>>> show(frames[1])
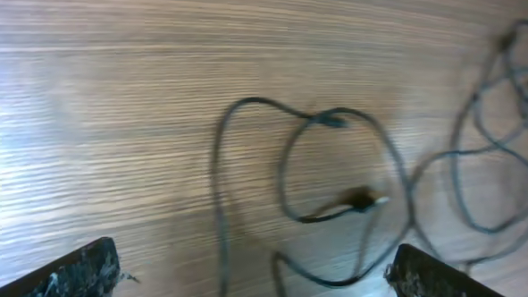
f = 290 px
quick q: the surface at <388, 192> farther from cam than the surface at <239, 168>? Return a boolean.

True

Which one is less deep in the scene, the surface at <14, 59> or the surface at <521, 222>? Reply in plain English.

Comparing how far the surface at <14, 59> and the surface at <521, 222> are from the camera, the nearer is the surface at <14, 59>.

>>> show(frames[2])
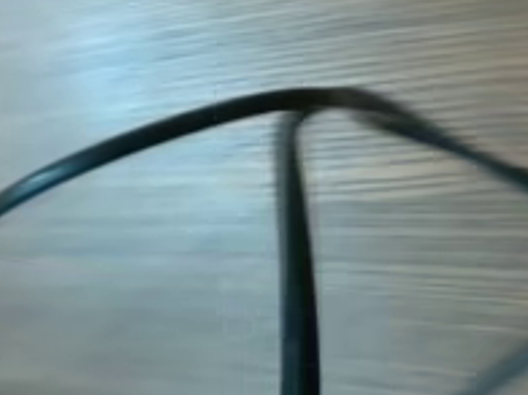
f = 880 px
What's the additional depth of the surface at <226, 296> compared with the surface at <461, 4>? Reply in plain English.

Seen from the camera, the surface at <226, 296> lies further off than the surface at <461, 4> by about 4.6 cm.

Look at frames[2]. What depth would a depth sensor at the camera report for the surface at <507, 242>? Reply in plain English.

The distance between the lens and the surface at <507, 242> is 25.0 cm.

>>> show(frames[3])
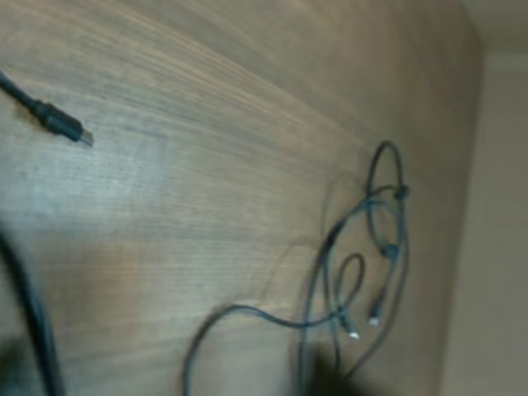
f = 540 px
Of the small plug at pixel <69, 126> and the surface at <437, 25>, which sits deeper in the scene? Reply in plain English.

Of the small plug at pixel <69, 126> and the surface at <437, 25>, the more distant from the viewpoint is the surface at <437, 25>.

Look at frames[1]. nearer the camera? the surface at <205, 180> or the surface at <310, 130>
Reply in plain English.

Between the surface at <205, 180> and the surface at <310, 130>, the one closer to the camera is the surface at <205, 180>.

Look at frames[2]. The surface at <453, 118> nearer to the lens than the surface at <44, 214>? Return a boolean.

True

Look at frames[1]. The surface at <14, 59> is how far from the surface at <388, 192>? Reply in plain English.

In the real scene, the surface at <388, 192> and the surface at <14, 59> are separated by 27.6 cm, point to point.

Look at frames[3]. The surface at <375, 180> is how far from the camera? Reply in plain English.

By my estimate, the surface at <375, 180> is 52.3 cm from the camera.

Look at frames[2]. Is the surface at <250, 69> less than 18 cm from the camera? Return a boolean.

False

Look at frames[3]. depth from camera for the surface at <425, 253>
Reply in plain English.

The surface at <425, 253> appears at a camera distance of 71.2 cm.

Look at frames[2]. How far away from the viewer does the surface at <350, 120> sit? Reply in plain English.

The surface at <350, 120> lies at roughly 27.3 cm from the camera.

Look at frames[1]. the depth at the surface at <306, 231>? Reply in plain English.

The surface at <306, 231> sits 21.9 cm from the camera.

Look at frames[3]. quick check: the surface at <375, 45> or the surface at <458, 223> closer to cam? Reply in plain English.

Measured from the camera, the closer of the surface at <375, 45> and the surface at <458, 223> is the surface at <375, 45>.

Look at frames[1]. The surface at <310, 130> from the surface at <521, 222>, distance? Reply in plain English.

A straight line from the surface at <310, 130> to the surface at <521, 222> would be 29.0 cm long.

